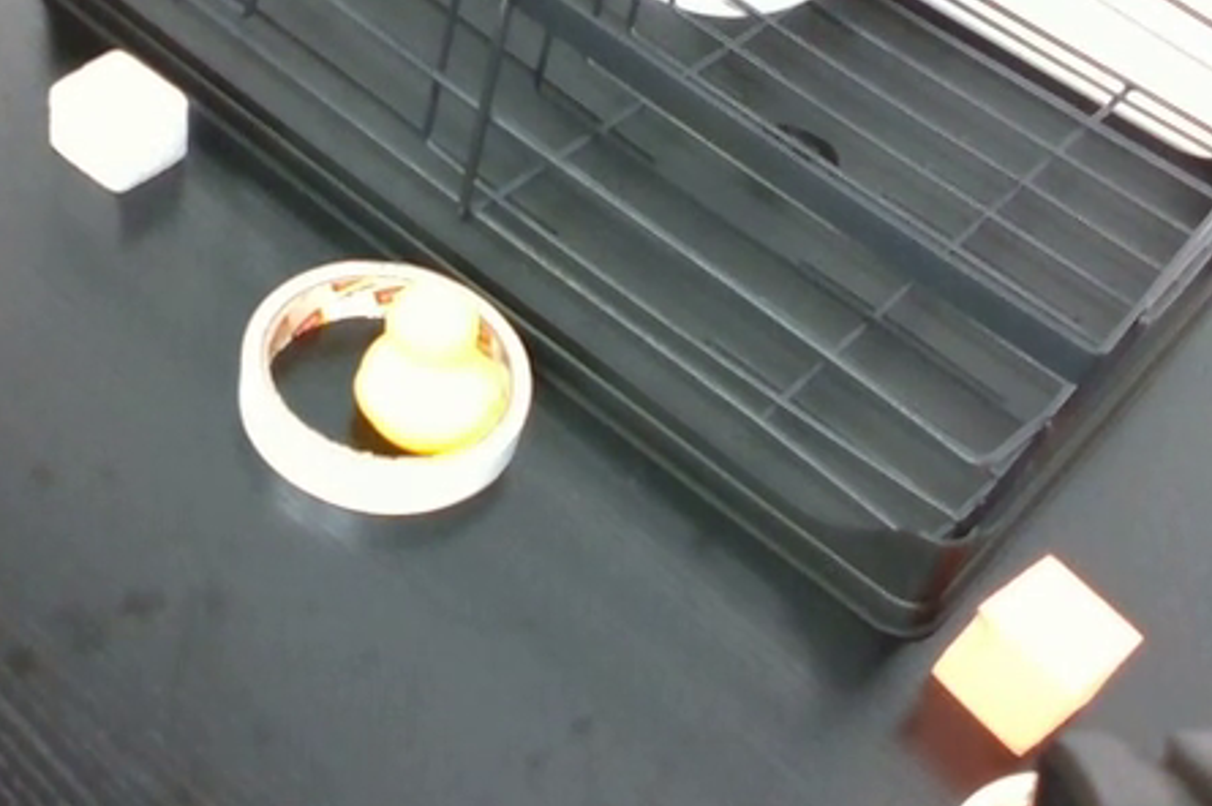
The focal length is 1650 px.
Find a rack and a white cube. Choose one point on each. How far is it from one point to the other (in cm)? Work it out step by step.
Rack: pixel (761, 317), depth ≈ 60.5 cm
White cube: pixel (121, 121), depth ≈ 57.2 cm
Gap in the image plane ≈ 23.6 cm
Depth gap = 60.5 - 57.2 = 3.3 cm
Straight-line distance = sqrt(gap in the image plane^2 + depth gap^2) = sqrt(23.6^2 + 3.3^2) = 23.8 cm
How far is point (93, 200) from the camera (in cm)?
58.1
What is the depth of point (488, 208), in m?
0.607
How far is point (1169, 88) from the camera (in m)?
0.759
